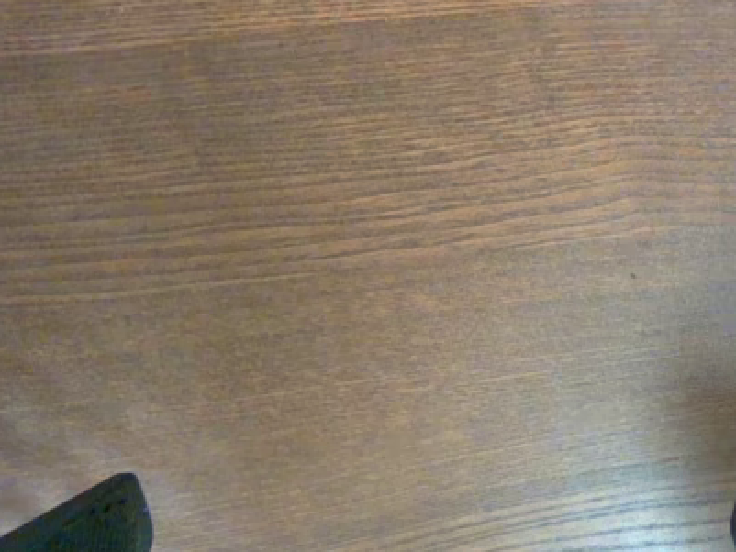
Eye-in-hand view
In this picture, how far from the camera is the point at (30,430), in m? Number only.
0.289

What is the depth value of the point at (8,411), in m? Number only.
0.289

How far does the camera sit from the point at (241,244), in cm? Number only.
27.6

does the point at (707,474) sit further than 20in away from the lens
No

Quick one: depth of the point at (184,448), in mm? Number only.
288

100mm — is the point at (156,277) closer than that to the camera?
No

